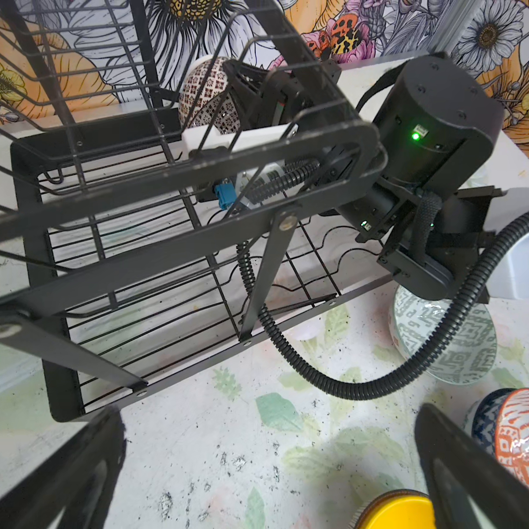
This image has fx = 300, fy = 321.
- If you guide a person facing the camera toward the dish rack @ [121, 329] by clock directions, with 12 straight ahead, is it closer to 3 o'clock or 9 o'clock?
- 3 o'clock.
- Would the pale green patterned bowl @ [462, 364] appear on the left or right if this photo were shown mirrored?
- Left.
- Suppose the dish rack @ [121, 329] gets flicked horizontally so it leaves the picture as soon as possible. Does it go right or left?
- Left.
